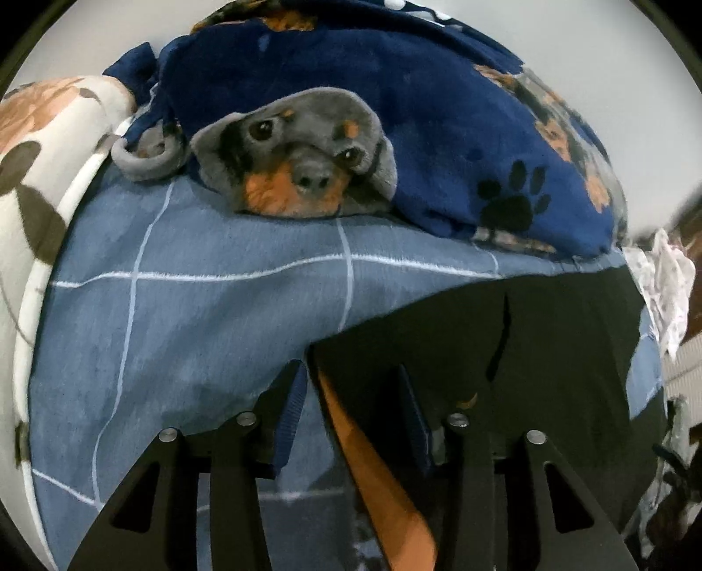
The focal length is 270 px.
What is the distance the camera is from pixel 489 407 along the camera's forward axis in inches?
4.90

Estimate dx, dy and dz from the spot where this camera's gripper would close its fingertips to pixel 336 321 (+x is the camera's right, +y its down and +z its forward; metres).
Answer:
(-0.008, -0.022, 0.006)

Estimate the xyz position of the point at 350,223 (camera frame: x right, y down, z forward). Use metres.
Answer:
(-0.001, -0.047, 0.170)

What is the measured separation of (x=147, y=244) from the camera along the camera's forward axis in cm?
12.1

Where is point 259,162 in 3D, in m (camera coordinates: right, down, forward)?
(-0.052, -0.076, 0.133)

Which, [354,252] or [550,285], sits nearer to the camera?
[354,252]

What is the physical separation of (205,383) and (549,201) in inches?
11.07

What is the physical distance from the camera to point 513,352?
0.15 meters

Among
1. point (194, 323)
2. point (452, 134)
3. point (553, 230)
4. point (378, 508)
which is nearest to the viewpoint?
point (378, 508)

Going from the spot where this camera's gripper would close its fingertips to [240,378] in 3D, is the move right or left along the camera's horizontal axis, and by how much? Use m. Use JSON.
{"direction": "left", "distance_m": 0.051}

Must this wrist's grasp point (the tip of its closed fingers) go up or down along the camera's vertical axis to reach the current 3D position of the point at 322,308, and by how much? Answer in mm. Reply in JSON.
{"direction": "up", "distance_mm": 29}

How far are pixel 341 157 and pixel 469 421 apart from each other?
13.6 cm

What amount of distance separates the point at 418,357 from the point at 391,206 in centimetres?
9.5

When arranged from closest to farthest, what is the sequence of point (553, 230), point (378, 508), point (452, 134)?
1. point (378, 508)
2. point (452, 134)
3. point (553, 230)

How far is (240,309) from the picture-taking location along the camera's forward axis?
0.411 ft

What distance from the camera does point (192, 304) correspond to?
0.12 m

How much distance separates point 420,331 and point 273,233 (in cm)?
10.0

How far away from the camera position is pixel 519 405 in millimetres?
129

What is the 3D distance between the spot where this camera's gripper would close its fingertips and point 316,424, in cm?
3.4

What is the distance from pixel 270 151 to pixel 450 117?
0.11m

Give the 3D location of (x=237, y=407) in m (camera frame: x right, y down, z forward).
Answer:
(-0.051, 0.050, 0.106)

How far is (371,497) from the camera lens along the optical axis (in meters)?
0.10

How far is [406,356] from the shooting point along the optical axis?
13.2cm

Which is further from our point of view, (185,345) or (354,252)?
(354,252)

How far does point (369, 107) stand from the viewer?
0.12m

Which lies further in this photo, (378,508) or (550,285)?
(550,285)

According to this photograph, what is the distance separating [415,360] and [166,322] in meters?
0.13
